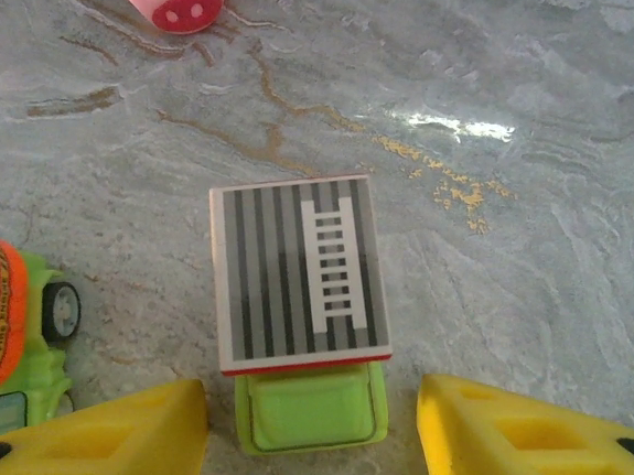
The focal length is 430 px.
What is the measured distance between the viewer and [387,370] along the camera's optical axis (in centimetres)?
9.8

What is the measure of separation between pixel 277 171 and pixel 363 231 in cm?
4.6

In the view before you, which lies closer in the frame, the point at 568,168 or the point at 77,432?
the point at 77,432

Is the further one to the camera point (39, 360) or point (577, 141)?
point (577, 141)

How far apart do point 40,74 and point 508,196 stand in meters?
0.125

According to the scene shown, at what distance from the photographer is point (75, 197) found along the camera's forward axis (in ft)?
0.342

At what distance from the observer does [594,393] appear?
0.098m

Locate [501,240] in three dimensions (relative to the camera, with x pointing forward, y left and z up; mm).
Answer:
(104, -44, -1)

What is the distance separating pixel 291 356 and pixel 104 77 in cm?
9.3

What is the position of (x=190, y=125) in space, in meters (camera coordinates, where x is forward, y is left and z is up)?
(0.109, 0.032, 0.029)

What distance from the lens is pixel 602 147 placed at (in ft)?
0.361

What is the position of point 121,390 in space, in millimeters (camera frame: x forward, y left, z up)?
(95, 44, -34)

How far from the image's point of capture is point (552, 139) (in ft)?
0.361

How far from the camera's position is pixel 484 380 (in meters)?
0.098

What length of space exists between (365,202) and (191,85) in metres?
0.068

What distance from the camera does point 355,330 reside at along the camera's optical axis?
0.064 meters

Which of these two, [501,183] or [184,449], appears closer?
[184,449]

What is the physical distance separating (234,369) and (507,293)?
0.228ft

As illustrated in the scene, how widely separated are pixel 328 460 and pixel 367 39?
0.343 ft

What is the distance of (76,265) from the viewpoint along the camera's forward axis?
101 mm

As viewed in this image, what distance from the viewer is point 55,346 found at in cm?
9.6
